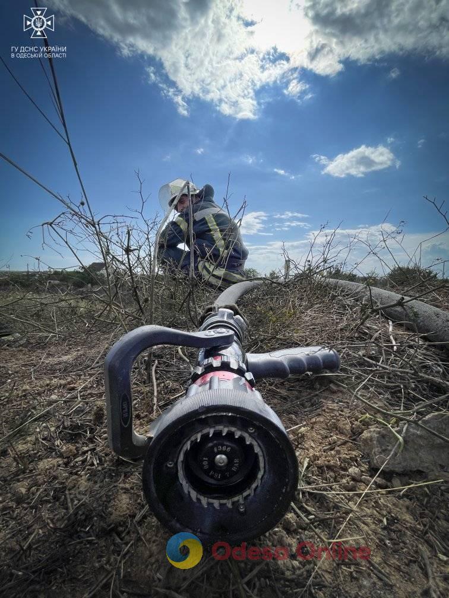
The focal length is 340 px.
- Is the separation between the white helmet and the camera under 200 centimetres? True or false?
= False
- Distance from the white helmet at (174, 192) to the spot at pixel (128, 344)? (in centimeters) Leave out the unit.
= 195
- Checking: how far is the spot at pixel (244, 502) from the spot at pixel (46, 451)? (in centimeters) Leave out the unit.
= 56
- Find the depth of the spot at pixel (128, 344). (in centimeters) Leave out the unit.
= 68
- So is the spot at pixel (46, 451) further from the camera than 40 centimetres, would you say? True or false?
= True
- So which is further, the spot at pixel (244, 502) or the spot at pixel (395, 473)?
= spot at pixel (395, 473)
